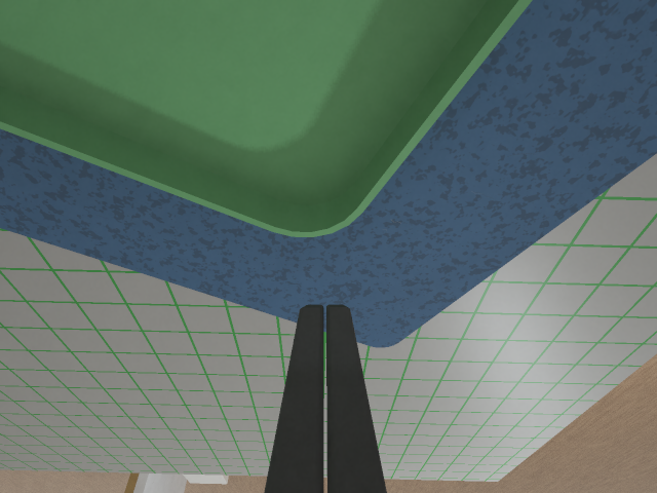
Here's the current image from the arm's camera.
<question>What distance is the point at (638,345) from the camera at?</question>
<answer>31.1 centimetres.</answer>
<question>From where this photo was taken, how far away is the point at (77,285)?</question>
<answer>26.6 centimetres.</answer>
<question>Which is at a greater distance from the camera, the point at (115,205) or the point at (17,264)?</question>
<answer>The point at (17,264).</answer>
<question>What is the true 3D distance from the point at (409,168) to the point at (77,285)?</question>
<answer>23.0 centimetres.</answer>
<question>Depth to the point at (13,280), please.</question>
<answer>26.4 centimetres.</answer>
